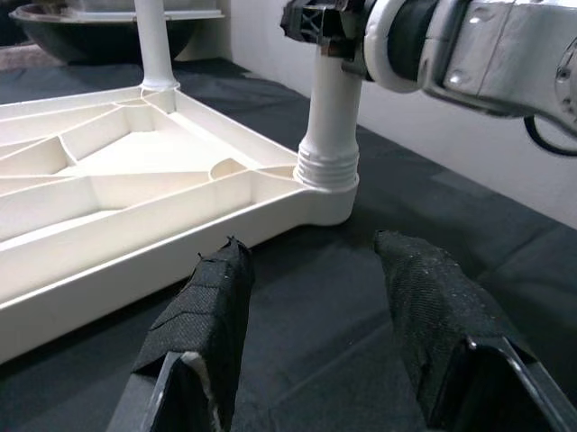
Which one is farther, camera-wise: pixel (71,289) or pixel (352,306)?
pixel (352,306)
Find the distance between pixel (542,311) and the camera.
~25 cm
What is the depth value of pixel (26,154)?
~33 cm
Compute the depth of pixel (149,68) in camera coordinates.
~52 cm
